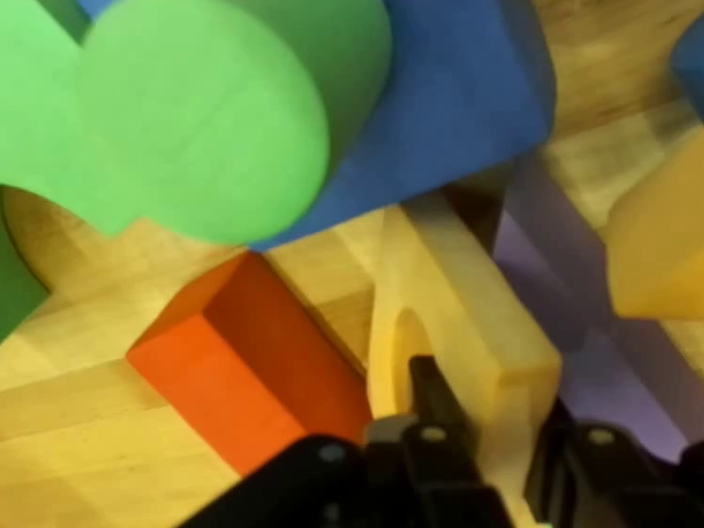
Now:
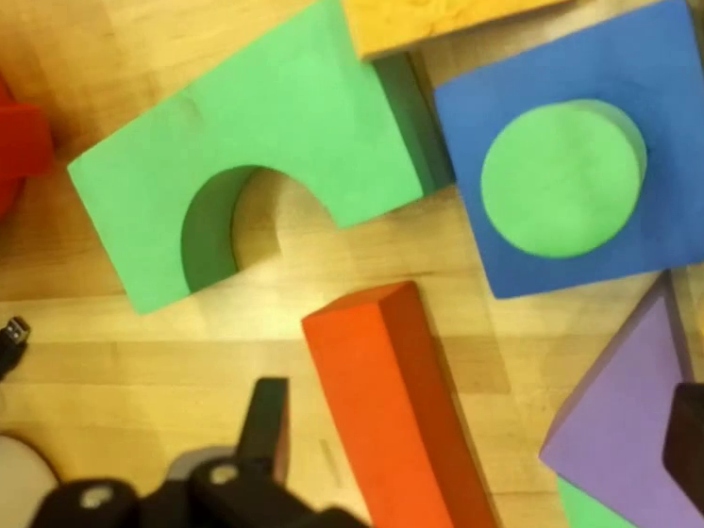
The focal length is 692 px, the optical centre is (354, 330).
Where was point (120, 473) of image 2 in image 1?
[50, 523]
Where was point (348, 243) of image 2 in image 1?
[157, 225]
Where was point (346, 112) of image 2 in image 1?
[33, 78]
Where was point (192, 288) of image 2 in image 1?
out of view
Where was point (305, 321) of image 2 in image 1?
[131, 352]
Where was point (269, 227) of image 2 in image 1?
[57, 231]
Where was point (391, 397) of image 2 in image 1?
[268, 416]
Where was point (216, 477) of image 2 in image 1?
on the gripper
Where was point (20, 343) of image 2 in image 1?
out of view
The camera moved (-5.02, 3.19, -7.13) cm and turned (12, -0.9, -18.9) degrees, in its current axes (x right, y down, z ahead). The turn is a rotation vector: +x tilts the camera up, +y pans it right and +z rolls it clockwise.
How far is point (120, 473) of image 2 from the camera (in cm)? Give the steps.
Match in image 1: (50, 523)
Lens distortion: small
With the camera's turn undone = (50, 523) rotated by (-12, 0.9, 18.9) degrees = (-31, 568)
Parallax in x = -31 - 120 = -151 px
Pixels from centre = -31 - 354 = -385 px
Depth = (focal length · move right - pixels from centre · move ahead) / parallax = (692 · (-5.02) - (-385) · (-7.13)) / (-151) = (-3473.84 - 2745.05) / (-151) = -6218.89 / (-151) = 41.2 cm
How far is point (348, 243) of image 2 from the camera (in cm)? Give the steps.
Match in image 1: (157, 225)
Lens distortion: small
With the camera's turn undone = (157, 225) rotated by (-12, 0.9, 18.9) degrees = (192, 313)
Parallax in x = 192 - 348 = -156 px
Pixels from centre = 192 - 354 = -162 px
Depth = (focal length · move right - pixels from centre · move ahead) / parallax = (692 · (-5.02) - (-162) · (-7.13)) / (-156) = (-3473.84 - 1155.06) / (-156) = -4628.9 / (-156) = 29.7 cm
